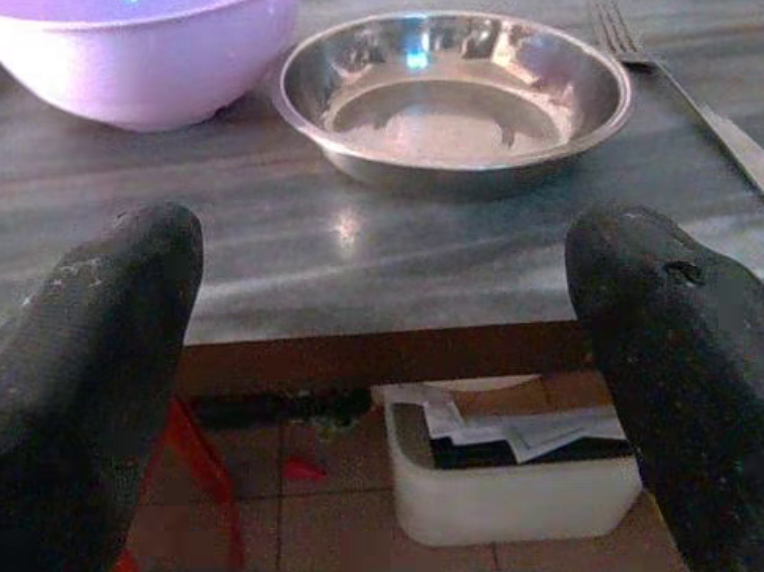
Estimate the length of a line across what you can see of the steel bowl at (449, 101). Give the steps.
Real size ≈ 13.6 cm
Edges: (274, 93), (630, 111)
Apparent size = √((630 − 274)² + (111 − 93)²) = 356 px
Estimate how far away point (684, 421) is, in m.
0.072
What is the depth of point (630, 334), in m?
0.083
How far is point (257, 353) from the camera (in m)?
0.210
